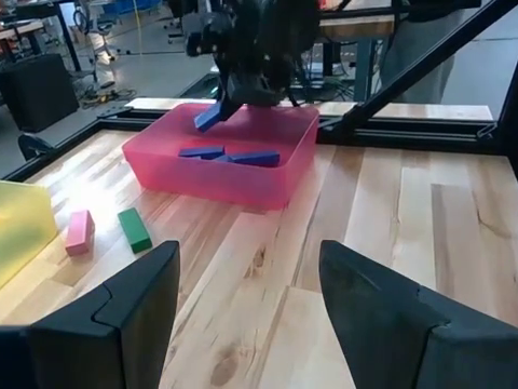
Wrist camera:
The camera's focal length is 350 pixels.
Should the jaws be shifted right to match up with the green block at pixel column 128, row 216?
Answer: No.
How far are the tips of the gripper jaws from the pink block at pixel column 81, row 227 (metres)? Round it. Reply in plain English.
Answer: My estimate: 0.40 m.
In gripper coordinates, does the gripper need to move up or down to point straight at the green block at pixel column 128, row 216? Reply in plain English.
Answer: It's down in the gripper's frame.
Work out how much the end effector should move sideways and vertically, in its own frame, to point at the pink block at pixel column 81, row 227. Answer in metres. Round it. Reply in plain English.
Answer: The gripper should go 0.19 m to the left and 0.14 m down.
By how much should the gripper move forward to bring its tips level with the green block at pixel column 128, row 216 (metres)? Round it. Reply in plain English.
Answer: About 0.33 m along the axis.
